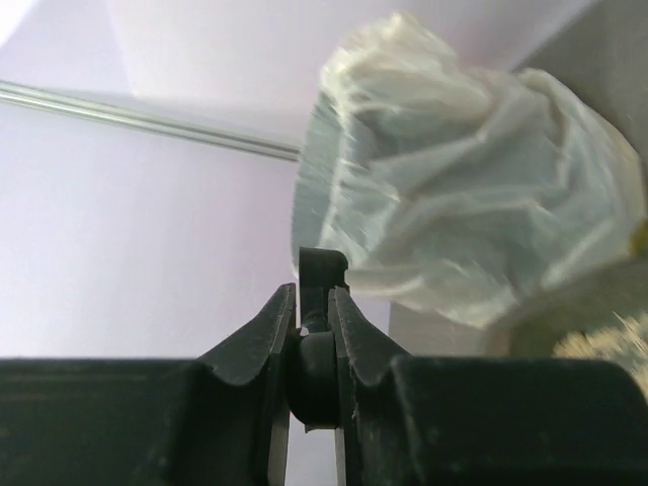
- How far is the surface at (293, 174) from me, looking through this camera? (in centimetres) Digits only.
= 92.8
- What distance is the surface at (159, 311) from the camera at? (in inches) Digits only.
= 31.9
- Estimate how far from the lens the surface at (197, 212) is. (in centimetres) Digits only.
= 86.4
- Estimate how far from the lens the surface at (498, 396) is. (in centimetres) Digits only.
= 3.2
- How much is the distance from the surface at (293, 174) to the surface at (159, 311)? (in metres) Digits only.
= 0.418
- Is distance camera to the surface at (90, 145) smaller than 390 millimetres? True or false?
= false
